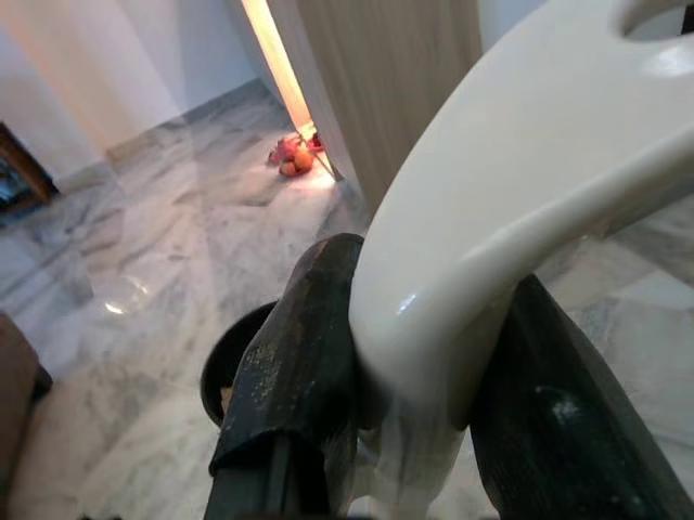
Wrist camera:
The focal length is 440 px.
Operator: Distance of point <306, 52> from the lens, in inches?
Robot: 43.3
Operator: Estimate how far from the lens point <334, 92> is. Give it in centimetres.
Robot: 108.4
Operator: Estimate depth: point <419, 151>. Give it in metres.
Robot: 0.063
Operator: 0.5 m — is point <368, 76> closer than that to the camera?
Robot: no
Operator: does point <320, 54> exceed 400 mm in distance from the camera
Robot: yes
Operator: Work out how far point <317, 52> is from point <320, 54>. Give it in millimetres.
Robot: 9
